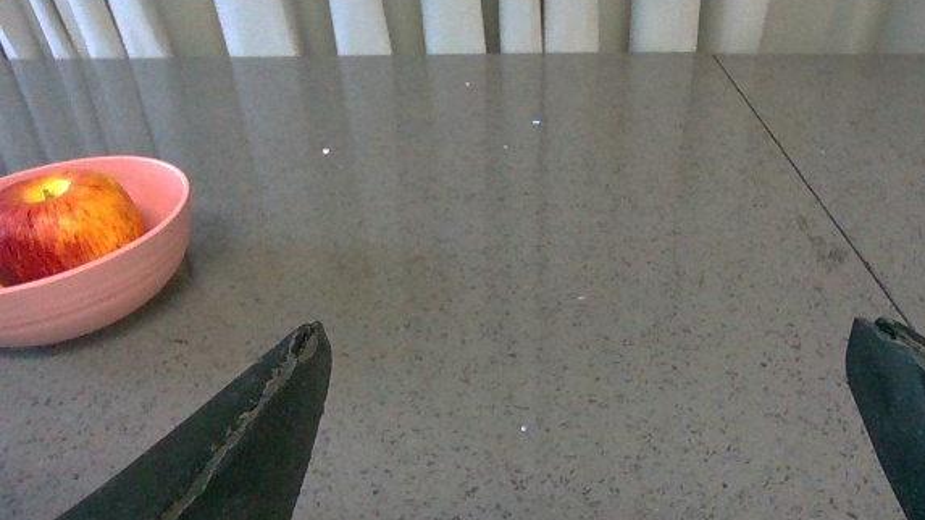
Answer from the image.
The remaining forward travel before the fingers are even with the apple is 0.197 m.
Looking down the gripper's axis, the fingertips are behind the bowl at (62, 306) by 0.151 m.
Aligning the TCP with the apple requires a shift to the left.
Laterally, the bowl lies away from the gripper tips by 0.218 m left.
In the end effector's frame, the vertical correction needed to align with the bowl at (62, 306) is 0.123 m down.
